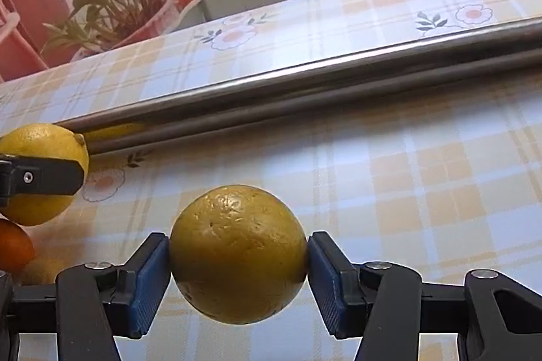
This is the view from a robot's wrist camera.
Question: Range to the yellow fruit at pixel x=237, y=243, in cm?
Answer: 12.0

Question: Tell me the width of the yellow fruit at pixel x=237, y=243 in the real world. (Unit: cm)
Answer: 3.7

